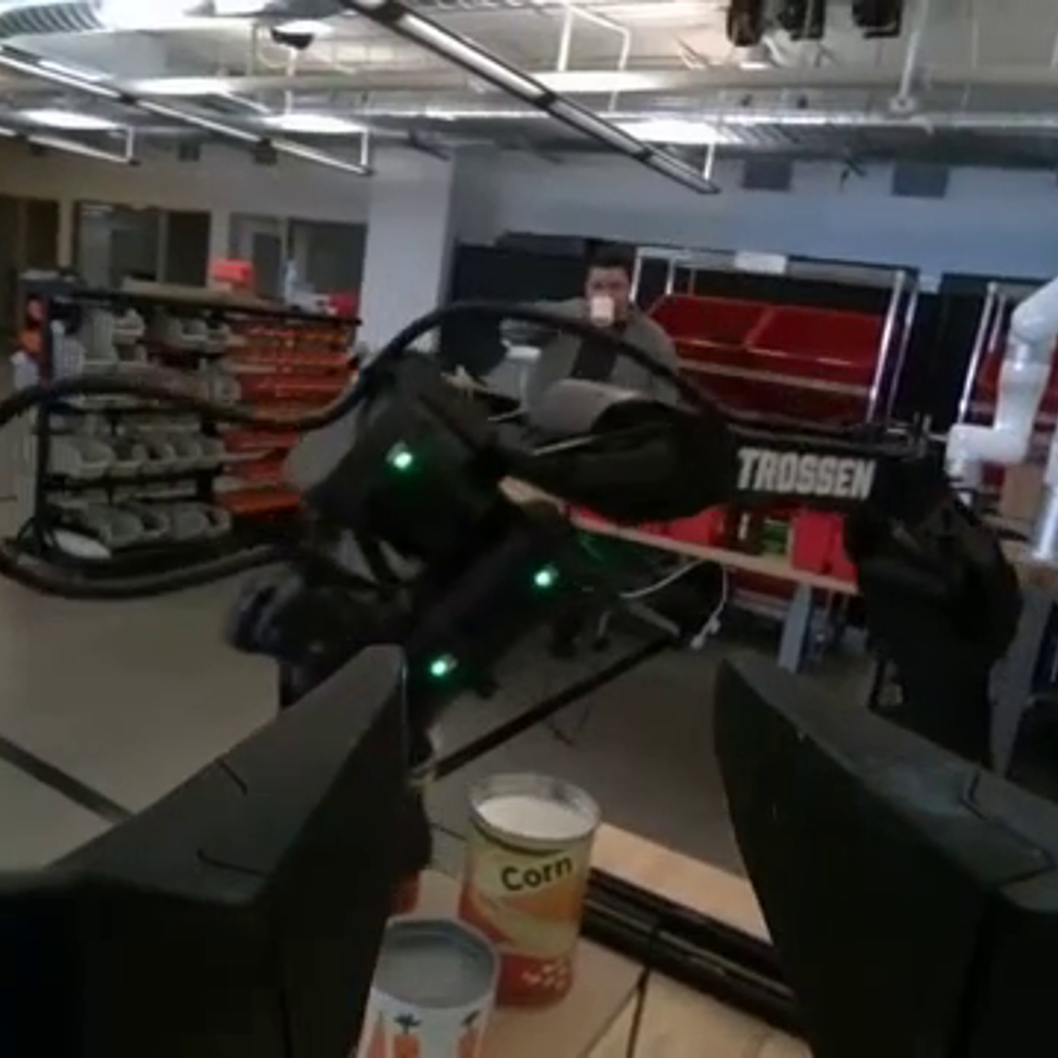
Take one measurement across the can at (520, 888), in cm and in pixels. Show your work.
Physical span ≈ 5.9 cm
Edges: (465, 883), (581, 895)
Apparent span = √((581 - 465)² + (895 - 883)²) = 117 px
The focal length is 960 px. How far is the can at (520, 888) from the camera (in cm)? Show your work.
Distance = focal length × physical span / apparent span = 960 × 5.9 / 117 = 48.4 cm
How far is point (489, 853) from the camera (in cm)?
47.3
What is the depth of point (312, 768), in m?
0.075
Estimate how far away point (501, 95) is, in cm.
522.3
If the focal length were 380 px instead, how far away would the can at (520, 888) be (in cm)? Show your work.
Distance = focal length × physical span / apparent span = 380 × 5.9 / 117 = 19.2 cm
